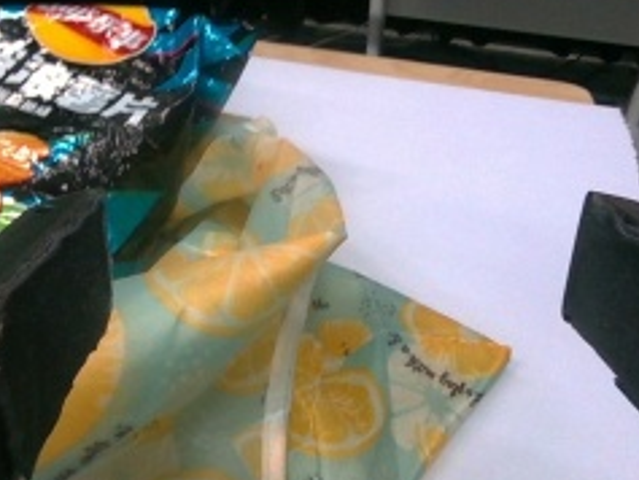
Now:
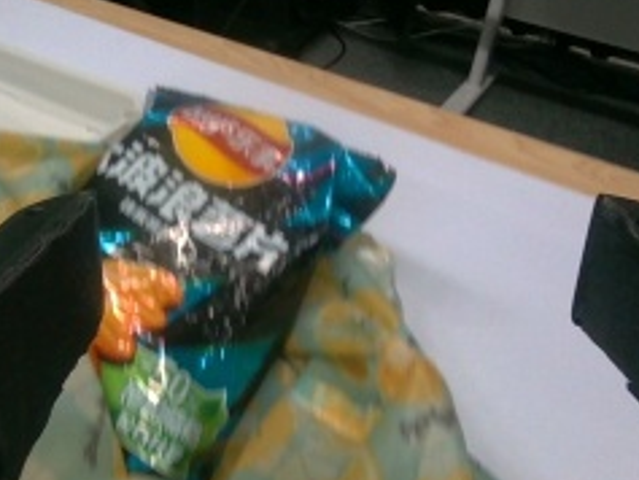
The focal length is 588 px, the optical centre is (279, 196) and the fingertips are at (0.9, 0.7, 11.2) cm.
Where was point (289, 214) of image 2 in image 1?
[156, 82]
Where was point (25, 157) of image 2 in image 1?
out of view
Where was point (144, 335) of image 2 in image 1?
[9, 189]
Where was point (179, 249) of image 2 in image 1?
[43, 117]
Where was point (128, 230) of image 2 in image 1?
out of view
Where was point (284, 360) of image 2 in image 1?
[172, 221]
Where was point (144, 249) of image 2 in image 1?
[6, 119]
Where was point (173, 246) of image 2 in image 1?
[38, 115]
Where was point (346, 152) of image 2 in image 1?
[208, 23]
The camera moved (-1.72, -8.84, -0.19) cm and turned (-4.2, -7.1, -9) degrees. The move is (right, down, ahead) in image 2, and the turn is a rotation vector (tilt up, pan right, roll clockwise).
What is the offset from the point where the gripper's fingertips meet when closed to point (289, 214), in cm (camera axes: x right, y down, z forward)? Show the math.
In image 1: (156, 82)
Lens distortion: small
Without the rotation = (156, 82) rotated by (4.2, 7.1, 9) degrees = (251, 27)
Parallax in y = 27 - 214 = -187 px
Pixels from centre = 27 - 196 = -169 px
Depth = (focal length * move down - pixels from centre * move ahead) / parallax = (588 * (-8.84) - (-169) * (-0.19)) / (-187) = (-5197.92 - 32.11) / (-187) = -5230.03 / (-187) = 28.0 cm
Right of the camera = (x - centre x) * depth / focal length = (289 - 279) * 28.0 / 588 = 0.5 cm
Down from the camera = (y - centre y) * depth / focal length = (214 - 196) * 28.0 / 588 = 0.9 cm
Offset = (right, down, depth) - fingertips = (0.5, 0.9, 28.0) - (0.9, 0.7, 11.2) = (-0.4, 0.2, 16.8) cm
If I closed now, would that point be between the fingertips? no
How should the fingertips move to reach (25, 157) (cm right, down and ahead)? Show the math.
In image 1: out of view, so can't triangulate
Depth ≈ 29.2 cm
Right of the camera = (x - centre x) * depth / focal length = (25 - 279) * 29.2 / 588 = -12.6 cm
Down from the camera = (y - centre y) * depth / focal length = (157 - 196) * 29.2 / 588 = -1.9 cm
Offset = (right, down, depth) - fingertips = (-12.6, -1.9, 29.2) - (0.9, 0.7, 11.2) = (-13.5, -2.6, 18.0) cm
If I closed now, would that point be between the fingertips? no
